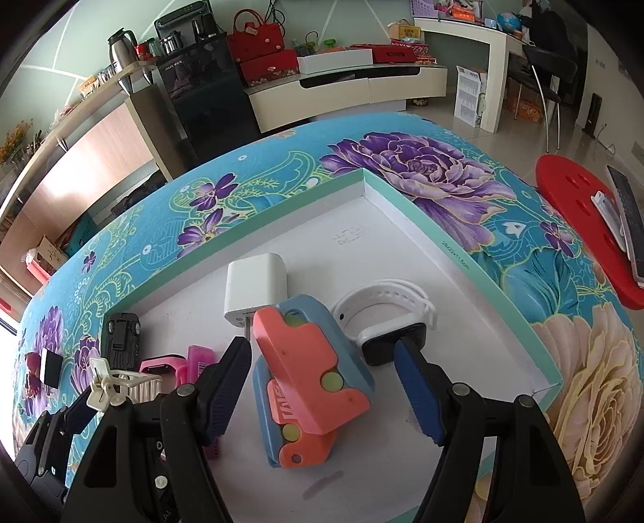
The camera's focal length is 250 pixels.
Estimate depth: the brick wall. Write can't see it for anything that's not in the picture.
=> can't see it
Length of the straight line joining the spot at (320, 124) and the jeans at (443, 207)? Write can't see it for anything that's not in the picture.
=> can't see it
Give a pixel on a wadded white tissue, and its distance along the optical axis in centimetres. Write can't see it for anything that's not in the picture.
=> can't see it
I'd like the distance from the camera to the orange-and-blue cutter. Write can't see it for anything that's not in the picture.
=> 10.5 centimetres
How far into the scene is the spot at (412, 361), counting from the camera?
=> 8.9 centimetres
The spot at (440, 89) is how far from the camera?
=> 117.6 centimetres
